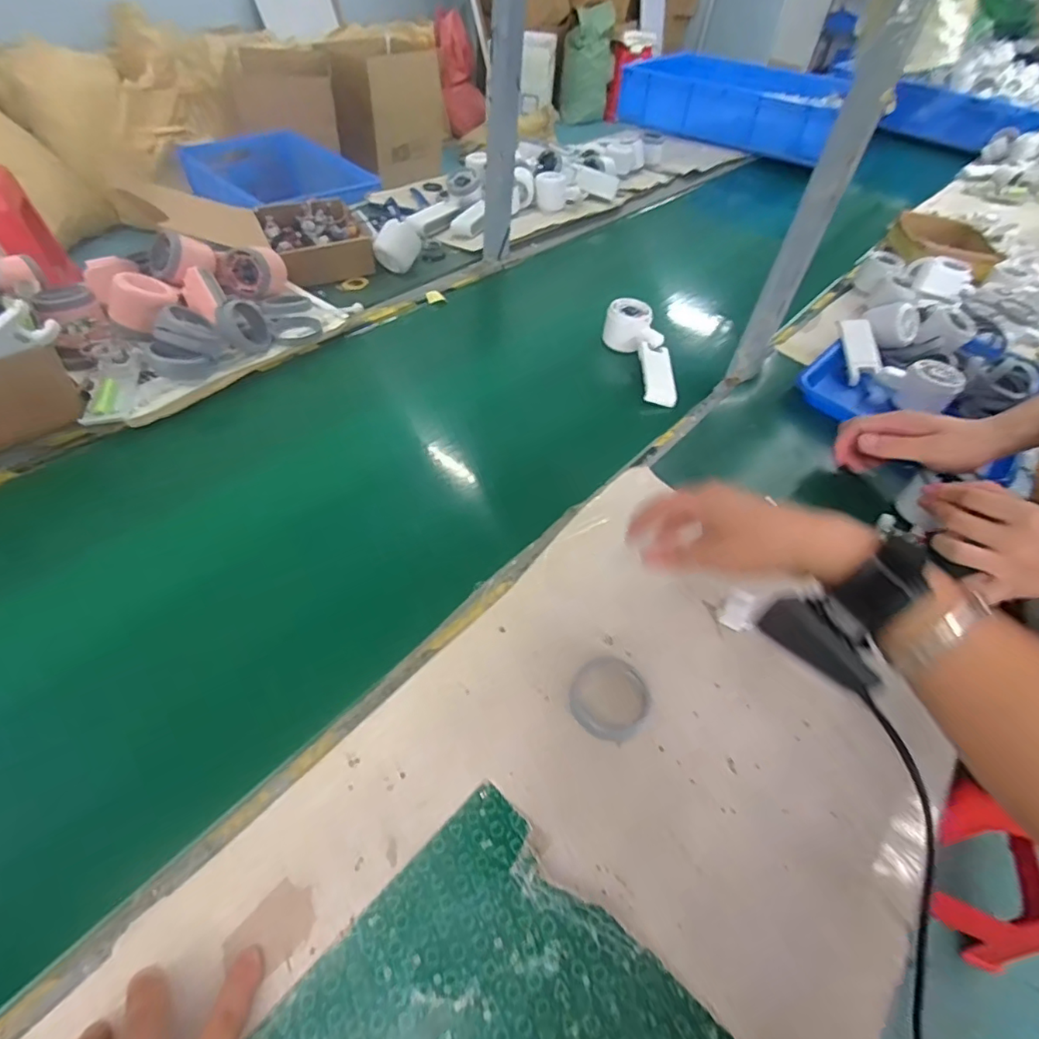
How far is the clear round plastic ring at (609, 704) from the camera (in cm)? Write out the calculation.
Edge pixels: (609, 656), (610, 741)
Actual size ≈ 6.2 cm
Size in pixels = √((610 - 609)² + (741 - 656)²) = 85 px
Focal length ≈ 550 px
Distance from the camera = focal length · actual size / size in pixels = 550 · 6.2 / 85 = 40.1 cm
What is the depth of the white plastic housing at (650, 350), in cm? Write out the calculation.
Edge pixels: (616, 298), (664, 408)
Actual size ≈ 15.4 cm
Size in pixels = √((664 - 616)² + (408 - 298)²) = 120 px
Distance from the camera = focal length · actual size / size in pixels = 550 · 15.4 / 120 = 70.6 cm
